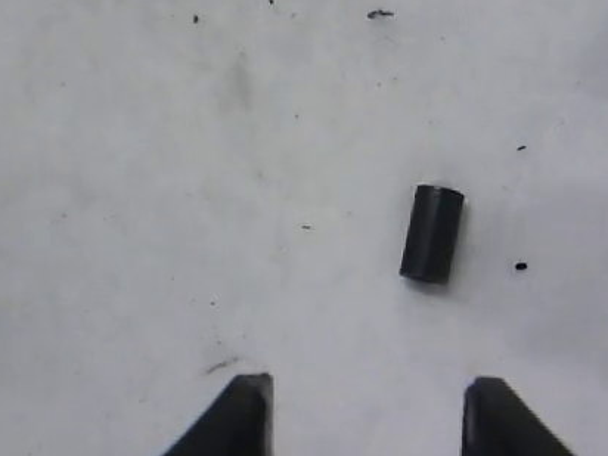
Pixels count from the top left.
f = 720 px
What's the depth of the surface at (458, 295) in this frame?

281 mm

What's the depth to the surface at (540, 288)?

277 mm

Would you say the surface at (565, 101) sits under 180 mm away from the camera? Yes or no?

No

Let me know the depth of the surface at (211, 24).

309 mm

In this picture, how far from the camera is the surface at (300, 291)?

289 mm

